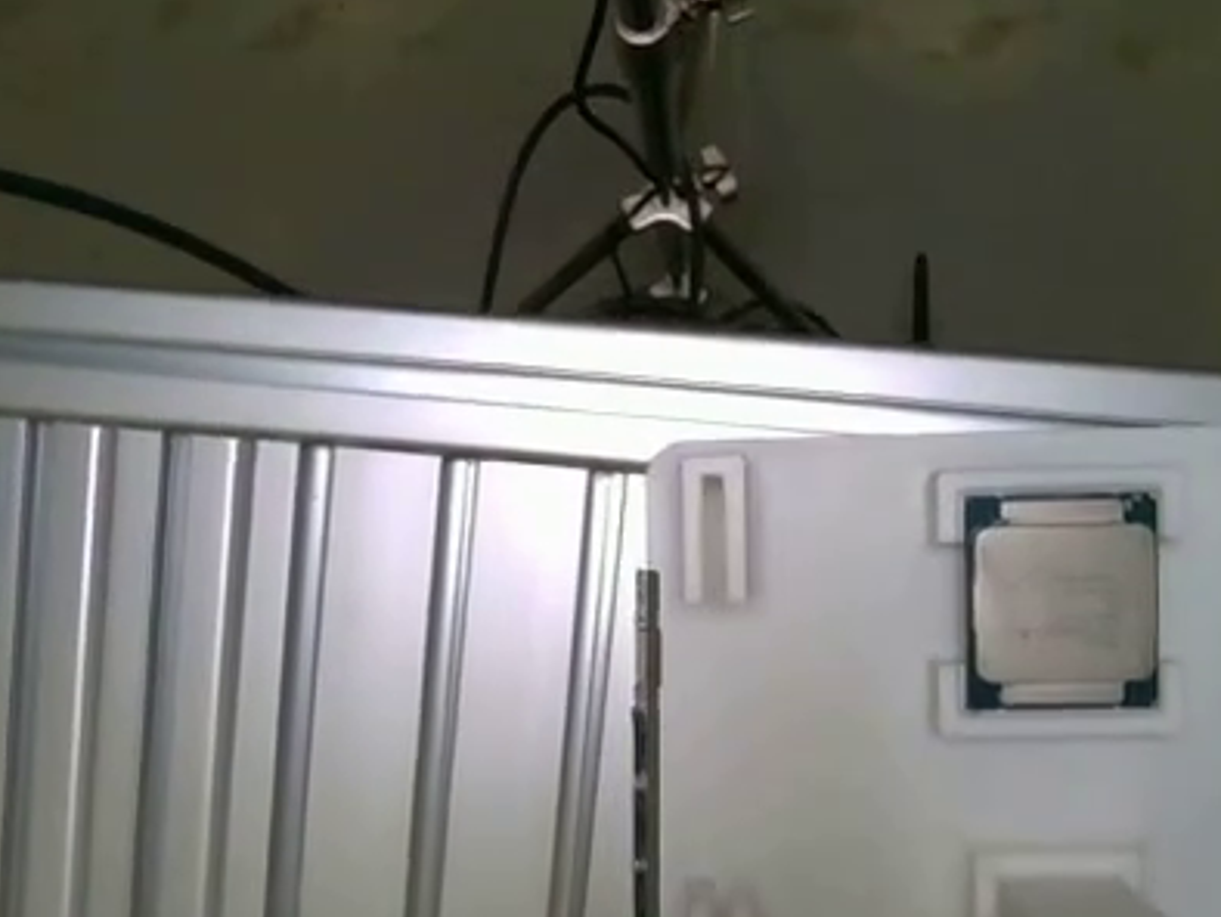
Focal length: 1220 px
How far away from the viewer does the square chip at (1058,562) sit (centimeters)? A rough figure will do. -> 29 centimeters
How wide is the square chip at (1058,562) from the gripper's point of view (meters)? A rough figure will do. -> 0.04 meters
